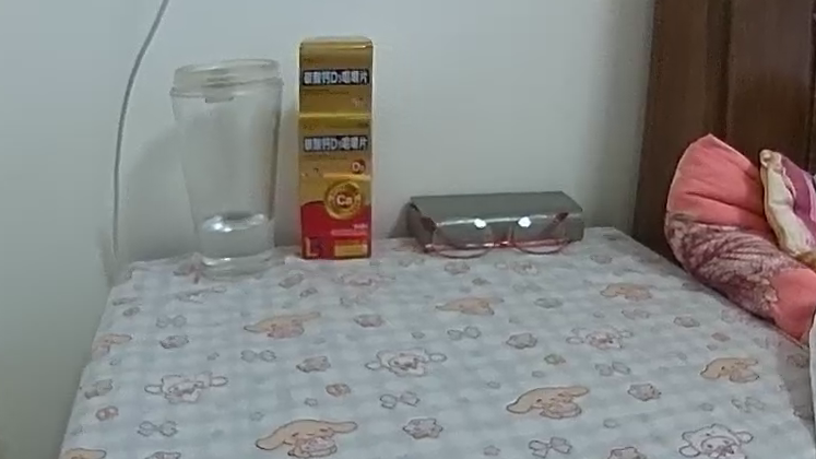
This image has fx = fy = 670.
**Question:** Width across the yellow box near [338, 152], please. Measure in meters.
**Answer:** 0.058 meters or so.

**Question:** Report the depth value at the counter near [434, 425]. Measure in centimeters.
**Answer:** It's about 33.5 centimeters away.

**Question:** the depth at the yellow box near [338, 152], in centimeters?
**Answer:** It's 50.5 centimeters away.

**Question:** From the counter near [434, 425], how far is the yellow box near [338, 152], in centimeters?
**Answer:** It comes to 26.4 centimeters.

